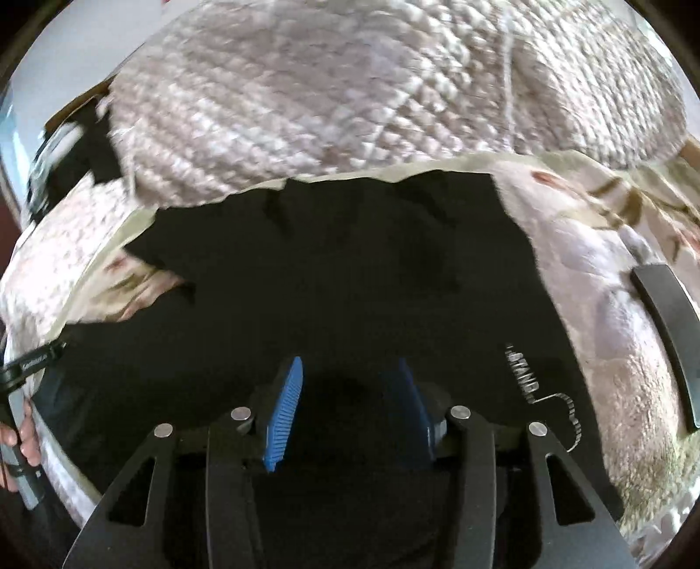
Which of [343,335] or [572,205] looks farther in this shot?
[572,205]

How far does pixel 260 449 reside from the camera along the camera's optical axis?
62 mm

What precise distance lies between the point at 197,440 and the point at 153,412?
13.5 cm

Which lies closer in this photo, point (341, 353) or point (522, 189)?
point (341, 353)

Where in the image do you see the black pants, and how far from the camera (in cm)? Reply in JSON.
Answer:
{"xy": [350, 285], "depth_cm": 19.6}

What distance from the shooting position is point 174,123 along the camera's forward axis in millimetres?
370

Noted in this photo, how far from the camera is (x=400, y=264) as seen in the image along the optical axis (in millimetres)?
201

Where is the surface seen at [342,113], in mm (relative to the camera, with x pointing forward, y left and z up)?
(351, 8, 280)

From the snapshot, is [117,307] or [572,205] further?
[117,307]

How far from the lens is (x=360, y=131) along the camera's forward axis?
0.36 m

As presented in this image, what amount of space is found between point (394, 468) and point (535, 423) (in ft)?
0.23

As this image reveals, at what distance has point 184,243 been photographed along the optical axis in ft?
0.97

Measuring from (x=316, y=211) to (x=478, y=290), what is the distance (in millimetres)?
183

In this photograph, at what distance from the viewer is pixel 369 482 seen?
0.340ft

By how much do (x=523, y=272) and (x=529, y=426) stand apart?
149 millimetres

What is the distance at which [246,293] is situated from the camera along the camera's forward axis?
21.2cm

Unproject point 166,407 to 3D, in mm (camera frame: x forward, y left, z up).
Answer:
(149, 131, -82)

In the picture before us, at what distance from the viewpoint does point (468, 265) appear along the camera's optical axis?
0.19 meters
